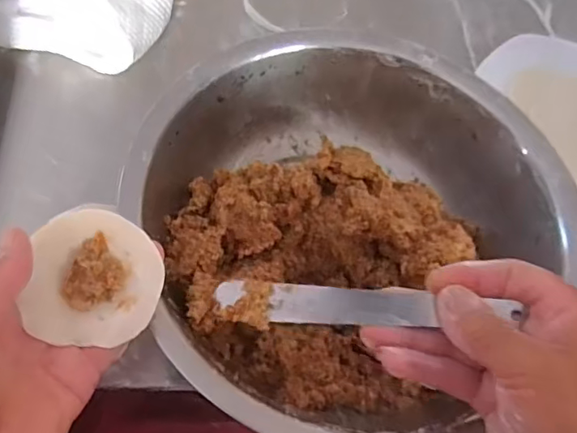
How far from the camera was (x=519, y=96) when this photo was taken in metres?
0.50

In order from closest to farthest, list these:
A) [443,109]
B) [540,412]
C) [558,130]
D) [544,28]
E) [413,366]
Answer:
[540,412] < [413,366] < [443,109] < [558,130] < [544,28]

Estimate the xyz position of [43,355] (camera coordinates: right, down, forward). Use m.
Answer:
(-0.123, 0.070, 0.254)

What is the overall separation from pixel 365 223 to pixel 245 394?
0.14 meters

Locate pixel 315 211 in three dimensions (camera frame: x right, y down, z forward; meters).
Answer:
(0.016, -0.004, 0.382)

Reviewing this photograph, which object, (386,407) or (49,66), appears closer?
(386,407)

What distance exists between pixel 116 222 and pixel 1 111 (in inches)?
11.30

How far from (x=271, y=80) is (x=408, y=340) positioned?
21.7 centimetres

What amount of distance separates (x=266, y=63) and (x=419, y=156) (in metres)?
0.14

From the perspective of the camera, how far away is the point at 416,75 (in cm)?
41.5

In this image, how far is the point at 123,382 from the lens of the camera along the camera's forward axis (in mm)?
355

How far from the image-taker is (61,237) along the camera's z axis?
26.6 cm

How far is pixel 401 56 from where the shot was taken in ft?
1.34

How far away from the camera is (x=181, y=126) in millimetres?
369

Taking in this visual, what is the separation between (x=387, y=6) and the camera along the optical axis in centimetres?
55.2

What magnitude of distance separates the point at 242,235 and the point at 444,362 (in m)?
0.14

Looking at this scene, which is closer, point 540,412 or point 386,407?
point 540,412

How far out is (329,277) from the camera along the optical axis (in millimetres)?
398

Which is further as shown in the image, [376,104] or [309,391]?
[376,104]

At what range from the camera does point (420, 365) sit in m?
0.29

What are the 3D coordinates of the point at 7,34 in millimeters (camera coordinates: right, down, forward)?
(-253, -164, 444)

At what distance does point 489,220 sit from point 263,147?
17.4cm

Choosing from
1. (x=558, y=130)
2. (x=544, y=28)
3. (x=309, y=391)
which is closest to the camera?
(x=309, y=391)
